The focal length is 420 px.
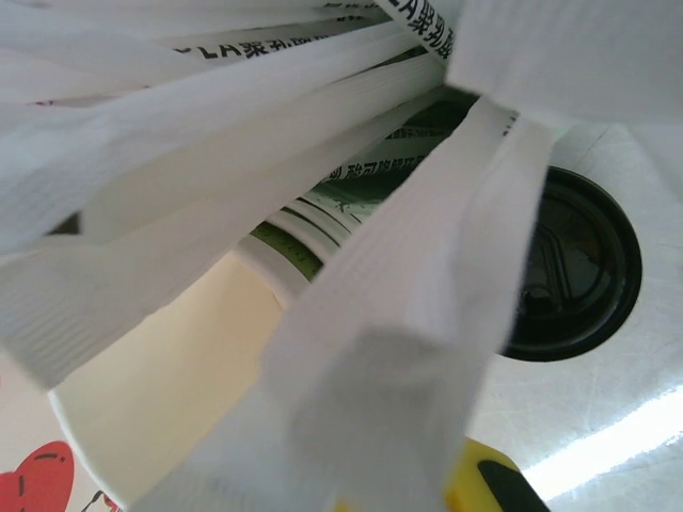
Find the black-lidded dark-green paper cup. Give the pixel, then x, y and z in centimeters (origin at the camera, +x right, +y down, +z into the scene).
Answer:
[582, 266], at (11.7, 0.4, 19.8)

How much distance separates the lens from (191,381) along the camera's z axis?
145 mm

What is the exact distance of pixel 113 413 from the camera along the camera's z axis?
0.402 feet

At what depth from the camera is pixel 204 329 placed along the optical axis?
0.153m

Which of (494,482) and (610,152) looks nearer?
(494,482)

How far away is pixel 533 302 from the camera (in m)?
0.212

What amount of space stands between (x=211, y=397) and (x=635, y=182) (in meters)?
0.219

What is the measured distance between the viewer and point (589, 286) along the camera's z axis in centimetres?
19.7

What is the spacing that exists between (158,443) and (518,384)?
206 millimetres

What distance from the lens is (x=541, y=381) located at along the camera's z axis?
0.245 metres

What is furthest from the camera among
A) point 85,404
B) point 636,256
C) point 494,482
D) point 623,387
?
point 623,387

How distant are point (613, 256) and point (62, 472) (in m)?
0.245

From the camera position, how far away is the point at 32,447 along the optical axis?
144mm

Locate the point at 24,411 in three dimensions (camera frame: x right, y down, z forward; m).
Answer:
(-0.103, 0.051, 0.137)

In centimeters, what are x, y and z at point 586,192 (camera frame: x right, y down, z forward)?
(11.0, -2.9, 18.3)

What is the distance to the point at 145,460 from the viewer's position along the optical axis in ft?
0.400

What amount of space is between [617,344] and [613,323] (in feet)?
0.162

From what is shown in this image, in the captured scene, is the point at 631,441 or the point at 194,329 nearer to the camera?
the point at 194,329
